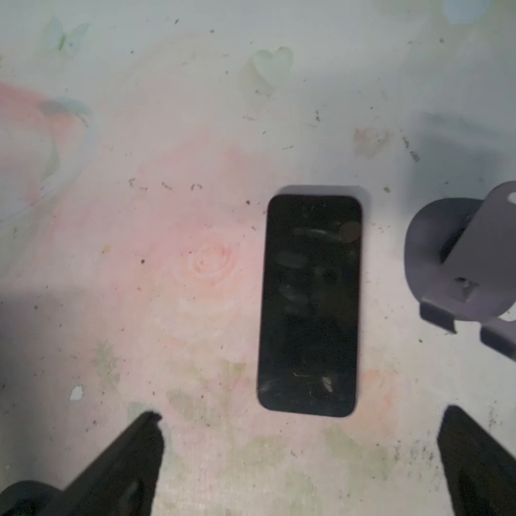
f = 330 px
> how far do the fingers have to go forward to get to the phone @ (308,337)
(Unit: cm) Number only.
11.6
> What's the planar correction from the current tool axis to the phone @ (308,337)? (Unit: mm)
right by 12, down by 76
